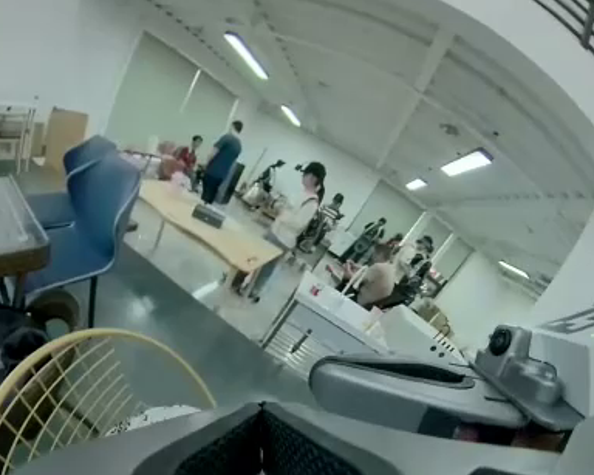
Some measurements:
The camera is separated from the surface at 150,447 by 44 mm.
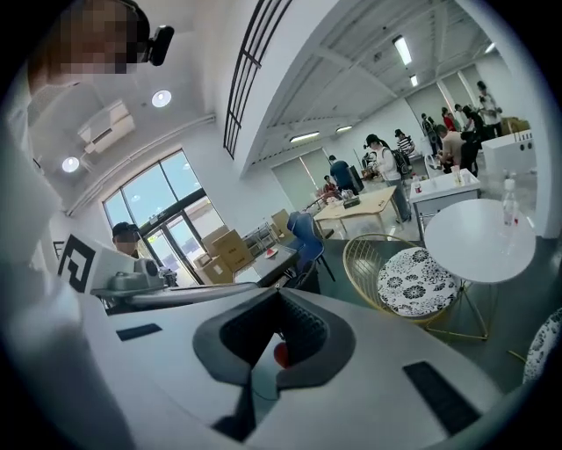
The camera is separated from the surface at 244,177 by 3881 mm.
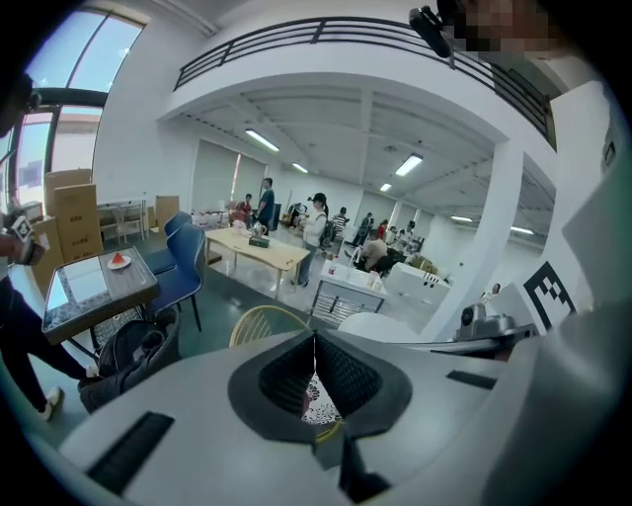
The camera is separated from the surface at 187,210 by 2867 mm.
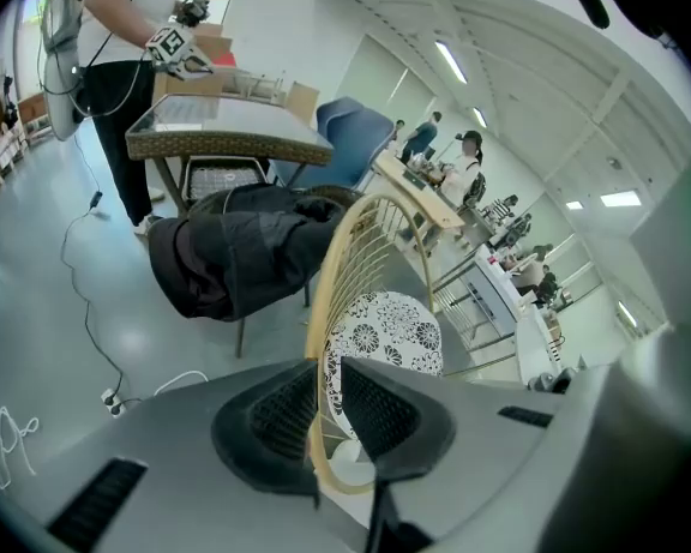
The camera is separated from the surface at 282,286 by 237 mm.
